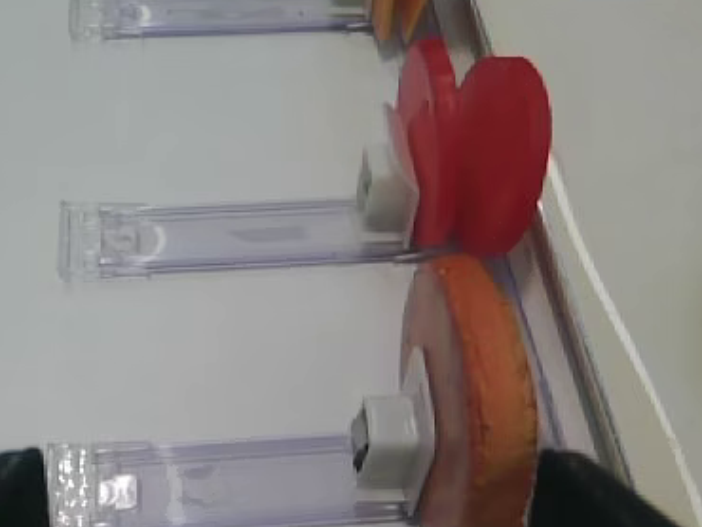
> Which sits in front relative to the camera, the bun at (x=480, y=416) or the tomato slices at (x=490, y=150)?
bun
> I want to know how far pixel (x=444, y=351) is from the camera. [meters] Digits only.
0.278
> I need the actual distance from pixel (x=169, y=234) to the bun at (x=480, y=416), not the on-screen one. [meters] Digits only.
0.189
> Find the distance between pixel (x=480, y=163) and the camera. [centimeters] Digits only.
34.4
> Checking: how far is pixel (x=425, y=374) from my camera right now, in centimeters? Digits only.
29.6
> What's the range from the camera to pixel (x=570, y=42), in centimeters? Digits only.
48.7
